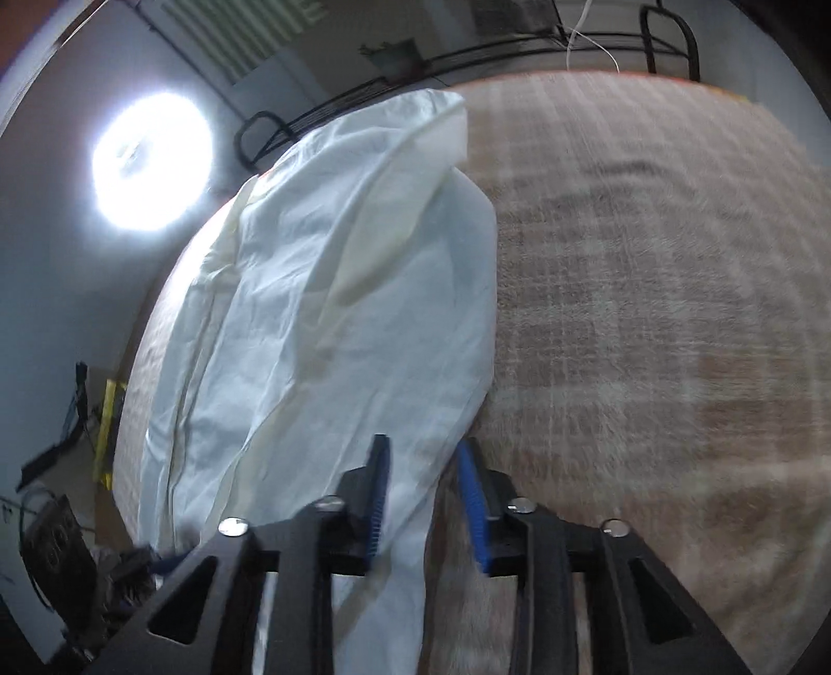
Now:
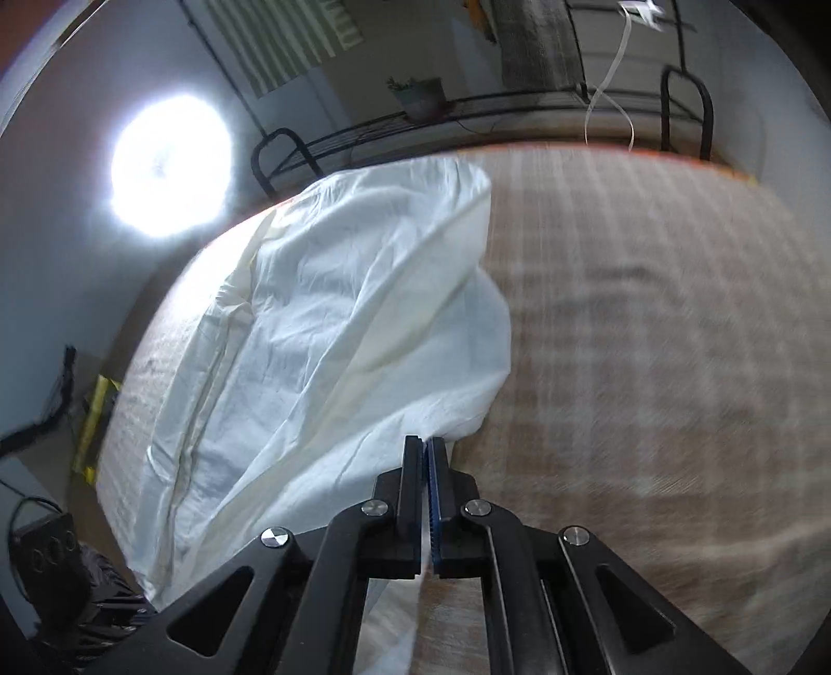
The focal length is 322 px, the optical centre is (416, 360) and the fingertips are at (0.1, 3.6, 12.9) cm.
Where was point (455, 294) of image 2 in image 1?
[433, 200]
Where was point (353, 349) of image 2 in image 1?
[332, 275]
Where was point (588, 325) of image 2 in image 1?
[593, 217]
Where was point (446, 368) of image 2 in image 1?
[432, 277]
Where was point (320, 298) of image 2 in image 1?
[303, 241]
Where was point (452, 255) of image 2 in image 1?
[424, 160]
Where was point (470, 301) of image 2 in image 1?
[449, 203]
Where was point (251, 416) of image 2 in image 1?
[238, 373]
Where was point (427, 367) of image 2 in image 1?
[412, 281]
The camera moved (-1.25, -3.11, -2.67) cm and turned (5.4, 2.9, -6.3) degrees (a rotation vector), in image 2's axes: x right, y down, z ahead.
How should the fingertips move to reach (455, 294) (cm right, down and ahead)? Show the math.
Same point in image 1: (433, 200)
Lens distortion: too large to triangulate
Depth by eye ≈ 20.7 cm
Right of the camera ≈ 2.5 cm
Down from the camera ≈ -4.4 cm
From the fingertips = (right, down, depth) − fingertips = (2.5, -4.4, 20.7) − (0.1, 3.6, 12.9) = (2.4, -8.0, 7.8) cm
Would closing now pinch that exact spot? no
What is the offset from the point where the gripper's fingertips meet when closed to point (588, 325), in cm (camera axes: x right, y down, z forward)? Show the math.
Same point in image 1: (593, 217)
Lens distortion: too large to triangulate
Depth by eye ≈ 18.1 cm
Right of the camera ≈ 10.8 cm
Down from the camera ≈ -2.2 cm
From the fingertips = (right, down, depth) − fingertips = (10.8, -2.2, 18.1) − (0.1, 3.6, 12.9) = (10.7, -5.8, 5.2) cm
Would closing now pinch that exact spot? no
